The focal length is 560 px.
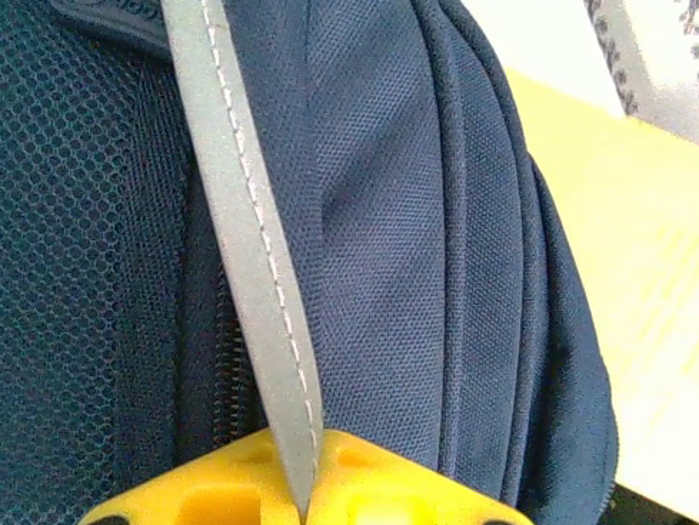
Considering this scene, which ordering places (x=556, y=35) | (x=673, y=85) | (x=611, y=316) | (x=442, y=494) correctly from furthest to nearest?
(x=673, y=85)
(x=556, y=35)
(x=611, y=316)
(x=442, y=494)

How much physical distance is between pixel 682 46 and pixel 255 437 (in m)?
0.65

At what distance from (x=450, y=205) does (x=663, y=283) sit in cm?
15.5

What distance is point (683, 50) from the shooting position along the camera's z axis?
583 mm

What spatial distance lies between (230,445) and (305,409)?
0.02 meters

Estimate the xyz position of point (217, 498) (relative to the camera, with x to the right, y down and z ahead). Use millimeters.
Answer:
(-17, 30, 71)

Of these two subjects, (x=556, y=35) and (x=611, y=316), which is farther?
(x=556, y=35)

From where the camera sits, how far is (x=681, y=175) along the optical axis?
0.811 feet

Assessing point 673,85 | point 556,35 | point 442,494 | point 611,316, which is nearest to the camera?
point 442,494

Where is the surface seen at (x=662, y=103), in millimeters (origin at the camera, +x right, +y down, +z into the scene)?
(333, -170, 622)

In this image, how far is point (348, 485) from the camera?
0.236 ft

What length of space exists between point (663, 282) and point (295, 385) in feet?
0.75

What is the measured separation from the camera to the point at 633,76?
628 mm

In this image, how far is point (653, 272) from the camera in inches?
9.90

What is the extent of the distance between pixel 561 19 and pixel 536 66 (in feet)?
0.20

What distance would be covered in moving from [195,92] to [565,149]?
20.8cm

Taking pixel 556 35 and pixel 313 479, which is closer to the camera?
pixel 313 479

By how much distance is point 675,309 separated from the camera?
0.831 feet

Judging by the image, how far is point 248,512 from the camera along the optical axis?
71 mm

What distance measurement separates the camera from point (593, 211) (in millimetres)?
248

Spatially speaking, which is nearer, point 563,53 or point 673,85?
point 563,53

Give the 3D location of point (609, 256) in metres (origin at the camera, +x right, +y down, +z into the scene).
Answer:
(0.111, -0.003, 0.251)

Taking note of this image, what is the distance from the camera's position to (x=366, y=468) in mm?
77
